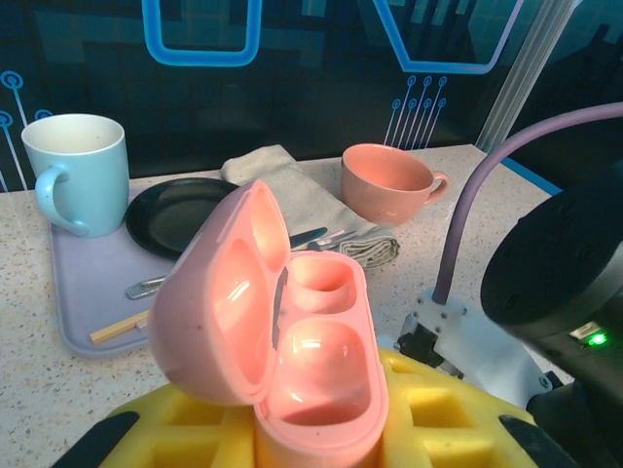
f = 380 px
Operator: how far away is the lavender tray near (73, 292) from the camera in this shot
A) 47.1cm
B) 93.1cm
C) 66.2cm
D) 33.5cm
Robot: D
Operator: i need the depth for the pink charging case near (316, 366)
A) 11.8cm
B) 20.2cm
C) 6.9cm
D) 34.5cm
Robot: C
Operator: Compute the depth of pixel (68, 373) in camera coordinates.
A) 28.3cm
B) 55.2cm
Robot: A
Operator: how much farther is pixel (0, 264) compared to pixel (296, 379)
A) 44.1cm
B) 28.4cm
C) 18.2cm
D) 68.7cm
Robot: B
